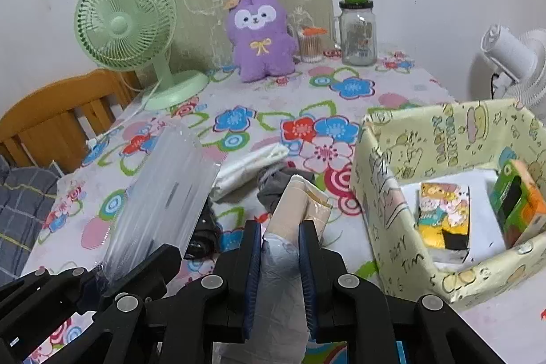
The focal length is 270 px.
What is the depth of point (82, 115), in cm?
73.8
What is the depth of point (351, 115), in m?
0.401
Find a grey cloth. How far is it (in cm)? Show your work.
Pixel: (274, 179)
Endpoints: (257, 199), (296, 168)
Size in pixels = sqrt((296 - 257)^2 + (199 - 168)^2) = 50 px
Real size ≈ 4.9 cm
Distance = focal length * real size / size in pixels = 270 * 4.9 / 50 = 26.5 cm
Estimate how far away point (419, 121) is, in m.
0.215
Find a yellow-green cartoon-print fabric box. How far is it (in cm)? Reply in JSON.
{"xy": [412, 145], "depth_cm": 23.0}
